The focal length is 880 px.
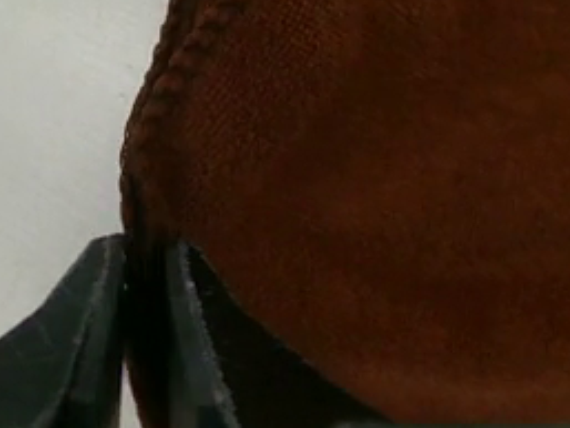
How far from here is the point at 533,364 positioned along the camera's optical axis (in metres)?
0.204

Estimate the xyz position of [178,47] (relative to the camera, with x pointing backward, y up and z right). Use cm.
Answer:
(-14.5, 2.8, -1.8)

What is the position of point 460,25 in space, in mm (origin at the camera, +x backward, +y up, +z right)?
(-172, 36, 33)

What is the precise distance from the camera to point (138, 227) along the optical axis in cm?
13.9

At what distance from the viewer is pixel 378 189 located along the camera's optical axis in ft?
0.593

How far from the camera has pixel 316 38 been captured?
5.98 inches

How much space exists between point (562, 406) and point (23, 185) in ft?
0.532

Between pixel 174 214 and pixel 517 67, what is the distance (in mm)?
80

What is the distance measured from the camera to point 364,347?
19.1cm

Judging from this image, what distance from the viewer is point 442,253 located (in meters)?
0.191

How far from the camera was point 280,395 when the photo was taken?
8.5 centimetres

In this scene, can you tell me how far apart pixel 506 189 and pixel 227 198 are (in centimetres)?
6.6

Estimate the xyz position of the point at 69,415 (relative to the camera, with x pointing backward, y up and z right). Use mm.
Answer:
(-78, -18, -19)

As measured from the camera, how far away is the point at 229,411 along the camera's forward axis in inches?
3.11

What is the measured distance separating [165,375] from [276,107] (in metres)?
0.050

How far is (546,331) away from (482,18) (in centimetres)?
7.2

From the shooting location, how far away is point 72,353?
9.2 centimetres
